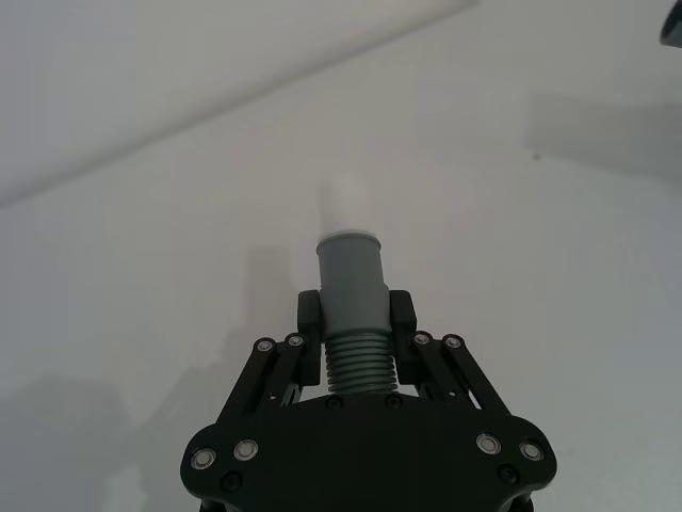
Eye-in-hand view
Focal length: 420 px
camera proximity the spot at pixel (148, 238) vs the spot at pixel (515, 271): The spot at pixel (515, 271)
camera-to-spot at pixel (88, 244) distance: 29.1 cm
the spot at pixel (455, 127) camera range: 31.9 cm
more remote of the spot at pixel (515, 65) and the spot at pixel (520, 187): The spot at pixel (515, 65)
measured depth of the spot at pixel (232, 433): 11.1 cm
